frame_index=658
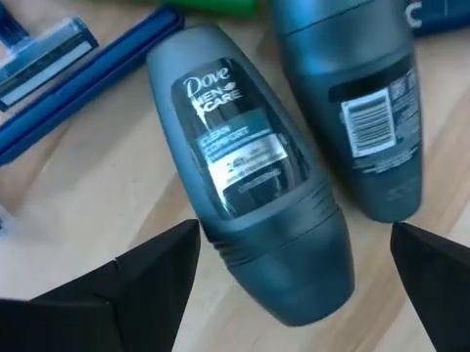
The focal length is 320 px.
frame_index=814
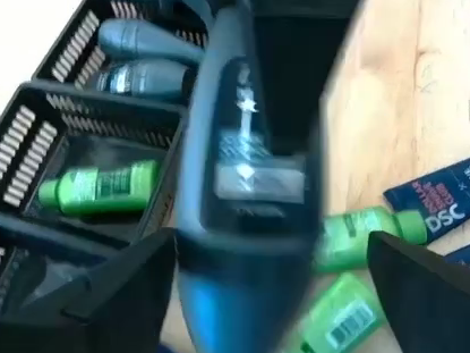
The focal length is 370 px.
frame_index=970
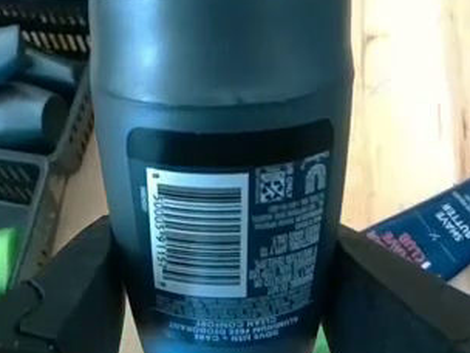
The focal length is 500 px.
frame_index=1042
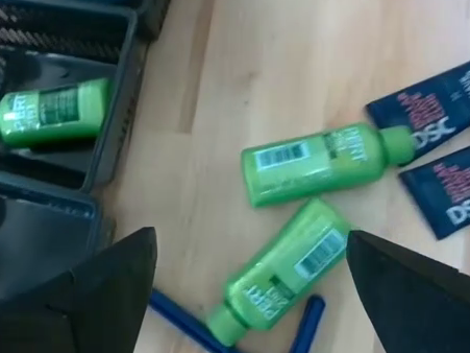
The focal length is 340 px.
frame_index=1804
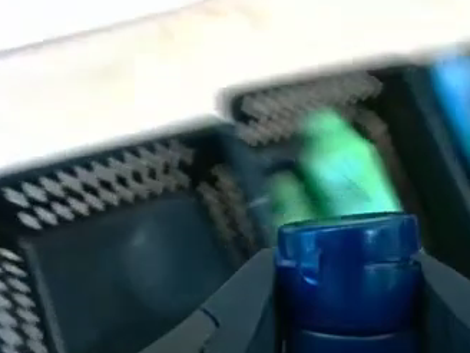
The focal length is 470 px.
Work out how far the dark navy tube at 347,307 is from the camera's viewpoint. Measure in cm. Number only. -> 8.1
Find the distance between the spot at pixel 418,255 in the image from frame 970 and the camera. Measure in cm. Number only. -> 26.2
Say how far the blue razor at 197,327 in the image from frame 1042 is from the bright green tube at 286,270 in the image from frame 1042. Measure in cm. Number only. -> 7.1
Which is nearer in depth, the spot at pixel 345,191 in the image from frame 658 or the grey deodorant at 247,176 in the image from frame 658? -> grey deodorant at 247,176 in the image from frame 658
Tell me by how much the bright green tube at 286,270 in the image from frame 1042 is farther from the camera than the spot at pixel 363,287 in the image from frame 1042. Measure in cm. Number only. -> 9.3
